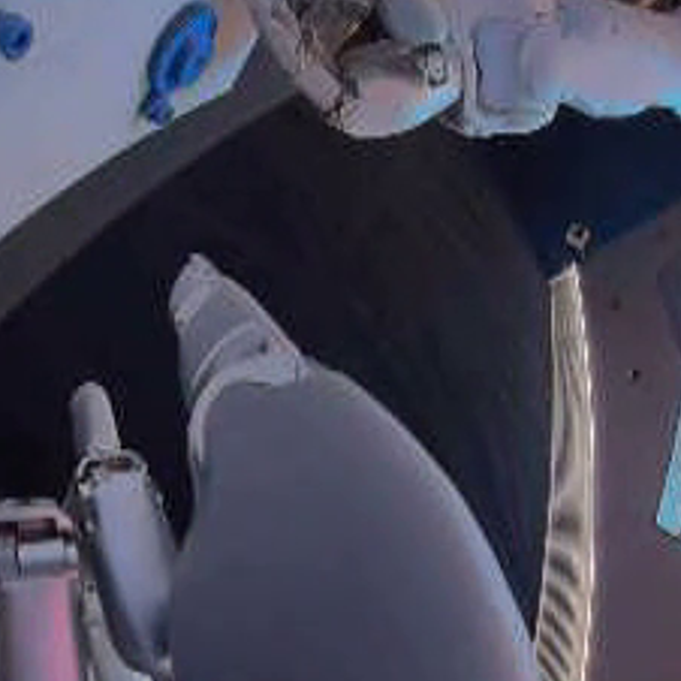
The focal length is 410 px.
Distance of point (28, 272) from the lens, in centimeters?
~26.1 centimeters.

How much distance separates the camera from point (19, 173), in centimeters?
~17.7 centimeters.

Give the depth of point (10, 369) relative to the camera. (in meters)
~0.245 meters.

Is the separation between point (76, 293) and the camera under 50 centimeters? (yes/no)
Yes.

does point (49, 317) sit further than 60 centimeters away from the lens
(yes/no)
No.

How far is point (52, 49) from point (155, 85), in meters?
~0.098 meters.

